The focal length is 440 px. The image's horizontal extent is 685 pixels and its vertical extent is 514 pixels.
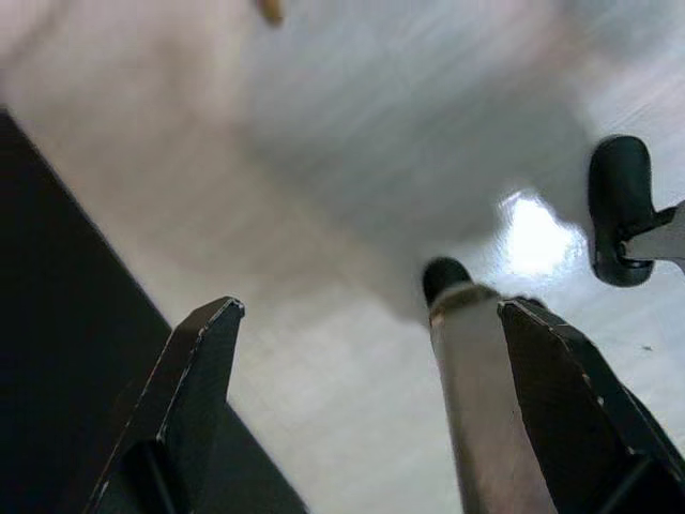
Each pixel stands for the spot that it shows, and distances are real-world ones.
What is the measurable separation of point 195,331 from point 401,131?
52.5 cm

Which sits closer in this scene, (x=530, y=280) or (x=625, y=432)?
(x=625, y=432)

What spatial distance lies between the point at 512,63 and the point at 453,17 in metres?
0.09

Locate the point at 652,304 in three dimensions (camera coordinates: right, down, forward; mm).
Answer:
(412, 70, 577)

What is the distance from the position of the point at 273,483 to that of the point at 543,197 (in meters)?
0.55

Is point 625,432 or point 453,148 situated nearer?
point 625,432

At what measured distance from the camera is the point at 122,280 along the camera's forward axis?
66.3 cm

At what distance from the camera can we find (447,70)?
0.55m

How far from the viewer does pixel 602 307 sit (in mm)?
585

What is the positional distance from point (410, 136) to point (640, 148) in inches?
10.69

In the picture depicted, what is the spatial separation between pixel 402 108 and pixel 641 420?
0.54m

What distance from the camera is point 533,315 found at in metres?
0.10

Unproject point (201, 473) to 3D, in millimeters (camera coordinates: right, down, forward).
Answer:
(-27, 42, 82)

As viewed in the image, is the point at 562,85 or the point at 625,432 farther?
the point at 562,85

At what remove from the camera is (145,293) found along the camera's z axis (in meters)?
0.67

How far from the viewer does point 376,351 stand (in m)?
0.62

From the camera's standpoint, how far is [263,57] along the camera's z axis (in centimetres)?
57.6

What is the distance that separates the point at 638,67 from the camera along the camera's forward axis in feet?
1.73

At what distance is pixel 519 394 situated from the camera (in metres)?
0.10

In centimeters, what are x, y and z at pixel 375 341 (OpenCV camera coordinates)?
(4.3, 12.5, 61.5)

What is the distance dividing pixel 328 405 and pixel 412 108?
43.3 centimetres
